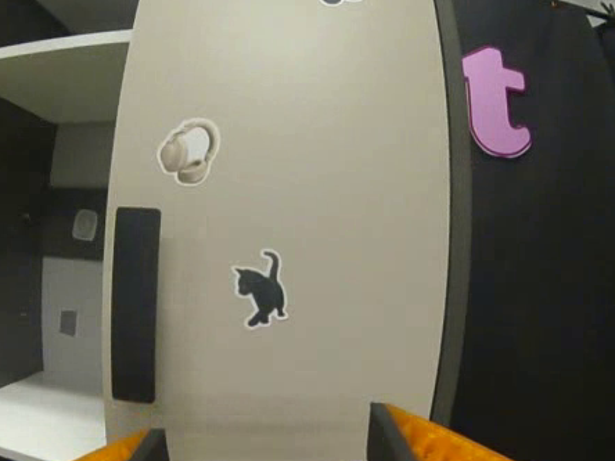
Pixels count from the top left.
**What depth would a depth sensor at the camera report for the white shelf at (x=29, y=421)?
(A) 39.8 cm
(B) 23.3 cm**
(A) 39.8 cm

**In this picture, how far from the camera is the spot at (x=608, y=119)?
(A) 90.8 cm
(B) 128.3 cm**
(A) 90.8 cm

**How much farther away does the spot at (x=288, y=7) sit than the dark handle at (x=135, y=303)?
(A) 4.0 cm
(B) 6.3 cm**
(B) 6.3 cm

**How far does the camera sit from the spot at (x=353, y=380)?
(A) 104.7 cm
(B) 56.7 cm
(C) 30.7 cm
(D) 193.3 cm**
(C) 30.7 cm

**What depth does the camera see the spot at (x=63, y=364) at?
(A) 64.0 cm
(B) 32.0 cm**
(A) 64.0 cm

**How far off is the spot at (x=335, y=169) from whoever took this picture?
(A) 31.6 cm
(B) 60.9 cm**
(A) 31.6 cm

